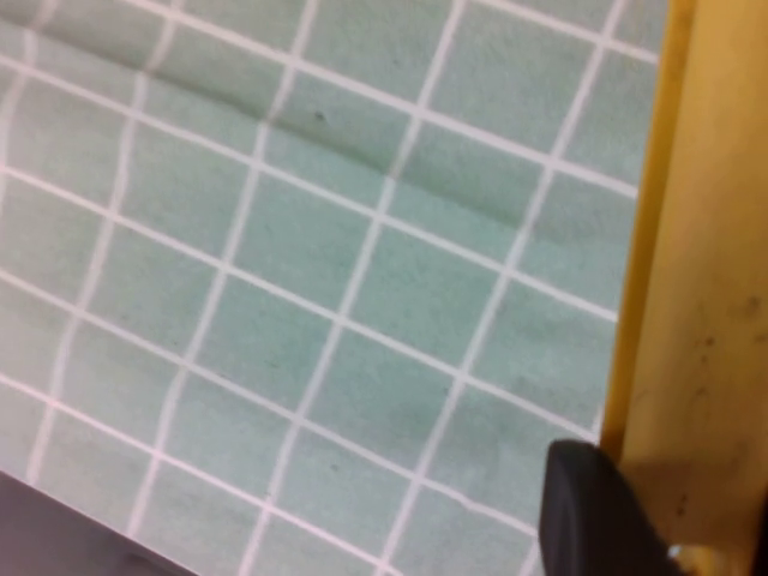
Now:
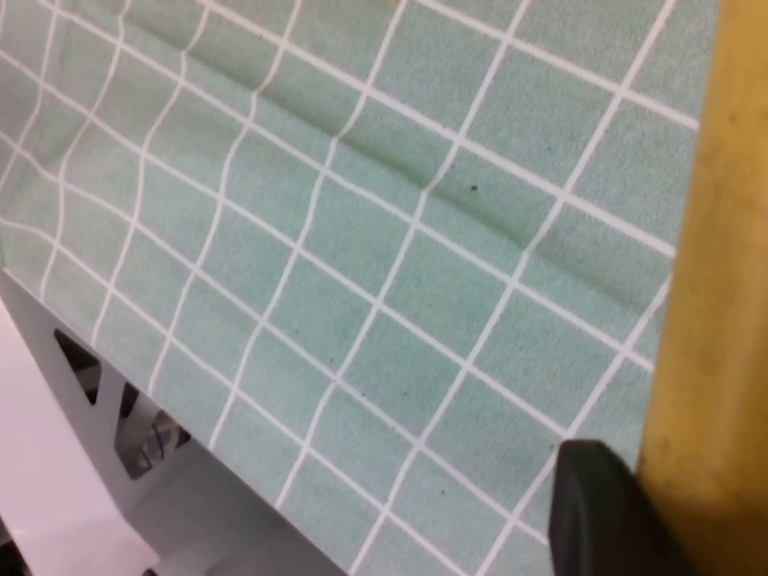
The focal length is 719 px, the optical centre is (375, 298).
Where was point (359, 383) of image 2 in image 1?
[215, 363]
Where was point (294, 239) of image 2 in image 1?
[104, 204]
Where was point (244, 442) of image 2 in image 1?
[75, 466]
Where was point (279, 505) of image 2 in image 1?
[132, 532]
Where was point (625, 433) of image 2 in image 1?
[518, 358]
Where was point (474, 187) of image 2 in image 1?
[319, 114]
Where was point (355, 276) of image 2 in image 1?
[192, 239]
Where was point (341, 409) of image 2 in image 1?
[197, 399]
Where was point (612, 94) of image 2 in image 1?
out of view
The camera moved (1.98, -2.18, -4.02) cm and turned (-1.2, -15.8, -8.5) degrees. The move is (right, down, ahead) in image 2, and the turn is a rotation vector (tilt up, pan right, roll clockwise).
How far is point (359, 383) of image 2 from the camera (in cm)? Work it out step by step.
In image 1: (215, 363)
Lens distortion: small
With the camera's turn undone = (215, 363) rotated by (1.2, 15.8, 8.5) degrees = (409, 337)
Disparity in x = 409 − 359 = 50 px
Pixels from centre = 409 − 375 = 34 px
Depth = (focal length × move right − pixels from centre × move ahead) ÷ disparity = (719 × 1.98 − 34 × (-4.02)) ÷ 50 = (1423.62 − (-136.68)) ÷ 50 = 1560.3 ÷ 50 = 31.2 cm
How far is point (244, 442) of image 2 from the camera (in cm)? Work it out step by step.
In image 1: (75, 466)
Lens distortion: small
With the camera's turn undone = (75, 466) rotated by (1.2, 15.8, 8.5) degrees = (270, 410)
Disparity in y = 410 − 442 = -32 px
Pixels from centre = 410 − 298 = 112 px
Depth = (focal length × move down − pixels from centre × move ahead) ÷ disparity = (719 × (-2.18) − 112 × (-4.02)) ÷ (-32) = (-1567.42 − (-450.24)) ÷ (-32) = -1117.18 ÷ (-32) = 34.9 cm
